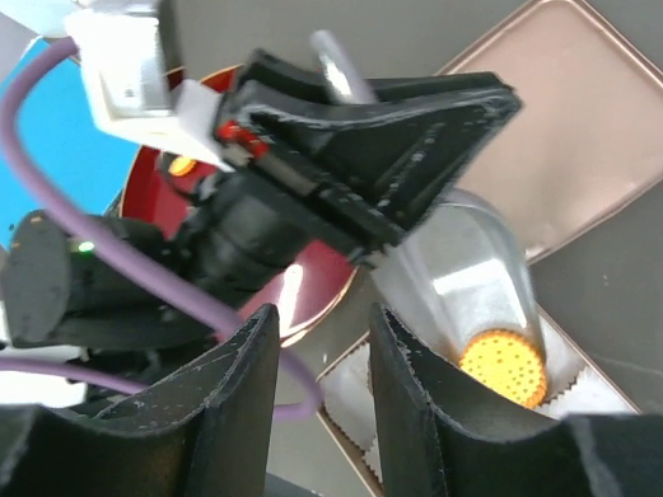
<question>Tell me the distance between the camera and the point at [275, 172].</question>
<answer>about 211mm</answer>
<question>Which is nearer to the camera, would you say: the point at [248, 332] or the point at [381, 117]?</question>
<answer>the point at [248, 332]</answer>
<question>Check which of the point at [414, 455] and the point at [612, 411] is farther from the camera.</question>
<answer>the point at [612, 411]</answer>
